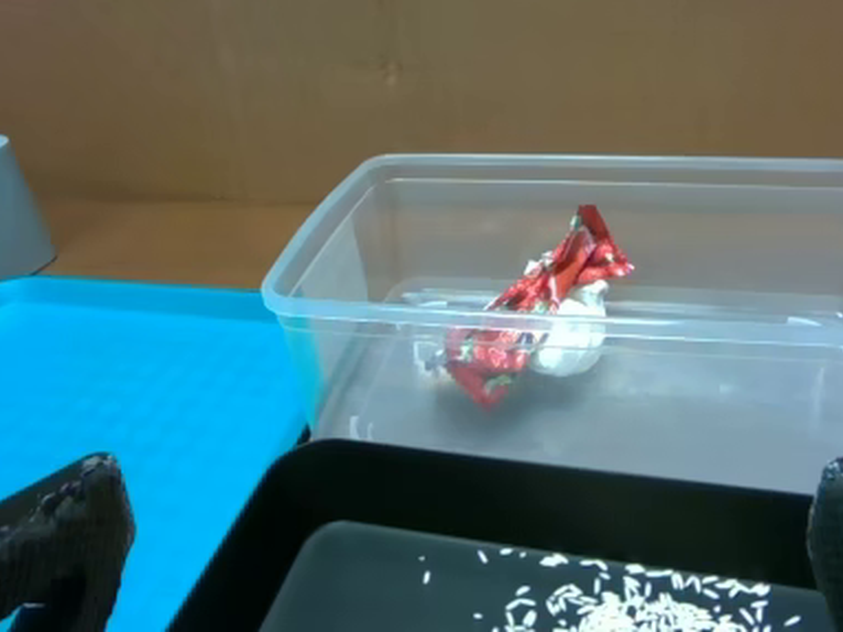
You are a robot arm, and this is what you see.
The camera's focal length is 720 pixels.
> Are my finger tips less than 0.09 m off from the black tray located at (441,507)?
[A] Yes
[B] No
[B]
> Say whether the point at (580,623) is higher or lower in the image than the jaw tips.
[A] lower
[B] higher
[A]
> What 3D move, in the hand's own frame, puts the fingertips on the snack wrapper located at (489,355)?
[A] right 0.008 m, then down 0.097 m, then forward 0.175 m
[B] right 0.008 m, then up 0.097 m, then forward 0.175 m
[A]
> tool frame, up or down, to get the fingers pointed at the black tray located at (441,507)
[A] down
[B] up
[A]
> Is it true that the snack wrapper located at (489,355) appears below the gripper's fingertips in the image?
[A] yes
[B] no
[B]
